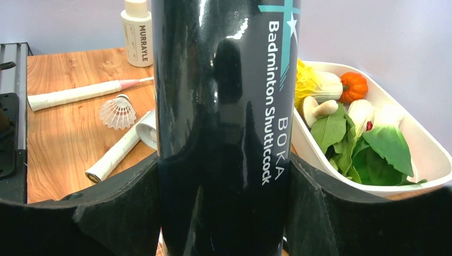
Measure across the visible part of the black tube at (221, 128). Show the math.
Actual size ≈ 5.7 cm
Endpoints: (158, 128), (290, 128)
Size in pixels = 290 − 158 = 132 px
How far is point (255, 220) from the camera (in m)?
0.097
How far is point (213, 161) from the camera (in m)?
0.089
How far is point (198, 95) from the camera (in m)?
0.084
